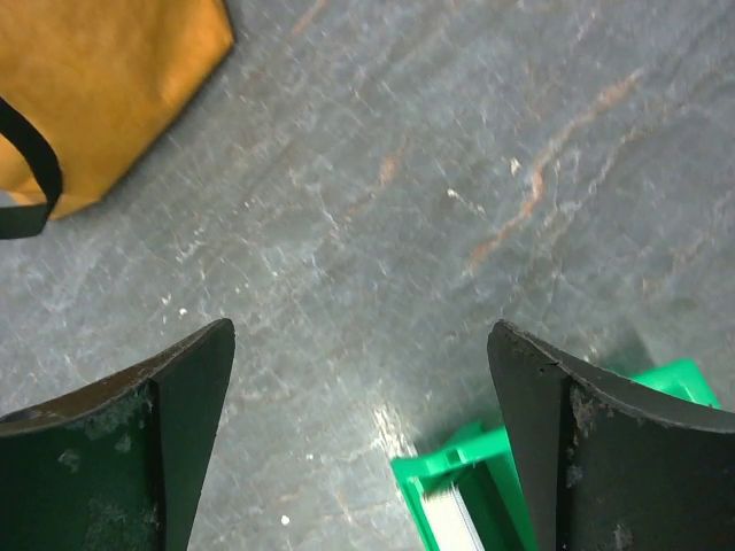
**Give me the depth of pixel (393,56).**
37.1 cm

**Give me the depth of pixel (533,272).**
31.1 cm

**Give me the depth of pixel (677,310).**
27.7 cm

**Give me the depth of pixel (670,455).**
6.2 cm

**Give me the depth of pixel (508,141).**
32.8 cm

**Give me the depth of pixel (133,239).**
45.6 cm

